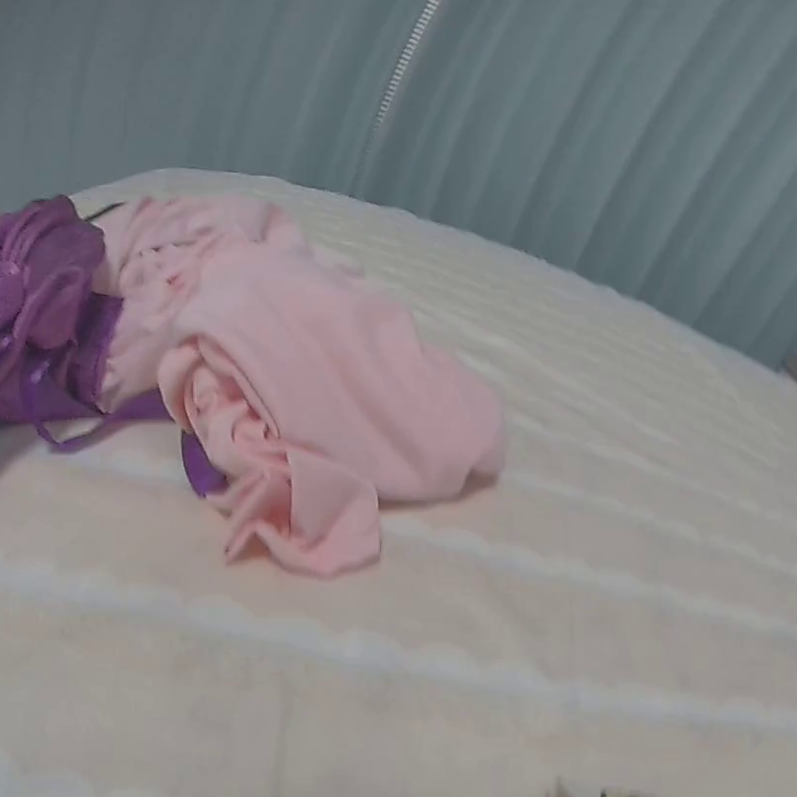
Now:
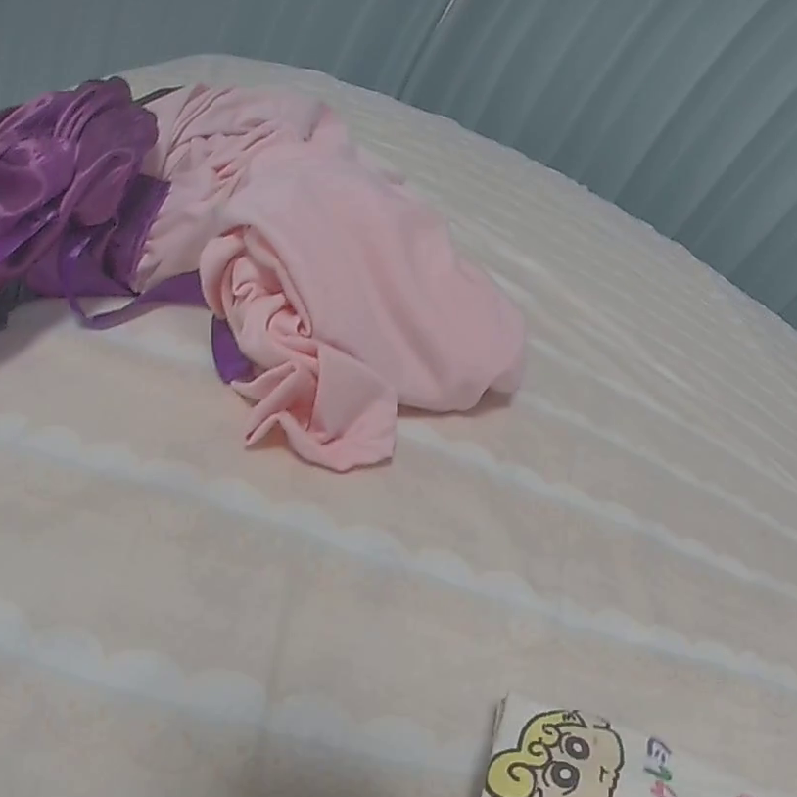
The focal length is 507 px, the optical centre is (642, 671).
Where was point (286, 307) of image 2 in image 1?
[250, 414]
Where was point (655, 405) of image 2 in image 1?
[643, 464]
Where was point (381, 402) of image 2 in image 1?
[360, 500]
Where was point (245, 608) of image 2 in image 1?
[240, 732]
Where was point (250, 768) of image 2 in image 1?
out of view
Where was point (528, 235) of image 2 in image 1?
[492, 315]
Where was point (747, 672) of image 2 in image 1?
[780, 724]
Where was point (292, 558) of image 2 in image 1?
[285, 673]
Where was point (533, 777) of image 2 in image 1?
moved
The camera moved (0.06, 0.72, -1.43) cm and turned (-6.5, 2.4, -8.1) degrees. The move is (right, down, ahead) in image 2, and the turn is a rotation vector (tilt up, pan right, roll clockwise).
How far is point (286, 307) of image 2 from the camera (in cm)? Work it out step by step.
In image 1: (250, 414)
Lens distortion: too large to triangulate
Depth: about 15.0 cm
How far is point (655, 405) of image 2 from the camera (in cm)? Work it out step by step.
In image 1: (643, 464)
Lens distortion: too large to triangulate
Depth: about 38.0 cm
